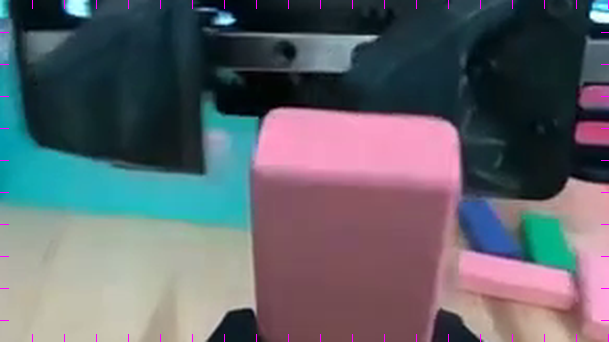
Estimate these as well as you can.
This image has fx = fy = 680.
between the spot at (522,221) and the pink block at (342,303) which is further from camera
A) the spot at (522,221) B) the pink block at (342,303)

A

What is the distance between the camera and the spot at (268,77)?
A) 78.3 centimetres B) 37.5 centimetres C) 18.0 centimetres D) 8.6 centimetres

C

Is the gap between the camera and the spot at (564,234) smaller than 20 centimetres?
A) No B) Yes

A

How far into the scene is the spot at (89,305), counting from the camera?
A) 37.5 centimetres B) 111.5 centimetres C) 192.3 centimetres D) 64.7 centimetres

A

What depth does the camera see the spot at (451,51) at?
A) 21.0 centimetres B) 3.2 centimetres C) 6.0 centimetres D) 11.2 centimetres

D

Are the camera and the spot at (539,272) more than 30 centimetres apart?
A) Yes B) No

A

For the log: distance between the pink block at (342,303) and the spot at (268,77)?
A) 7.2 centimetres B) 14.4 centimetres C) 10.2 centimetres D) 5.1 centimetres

C

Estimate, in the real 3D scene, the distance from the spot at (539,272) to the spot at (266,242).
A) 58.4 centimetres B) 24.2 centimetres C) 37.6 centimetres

C

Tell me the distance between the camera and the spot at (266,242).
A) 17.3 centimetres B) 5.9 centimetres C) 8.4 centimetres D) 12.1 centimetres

C

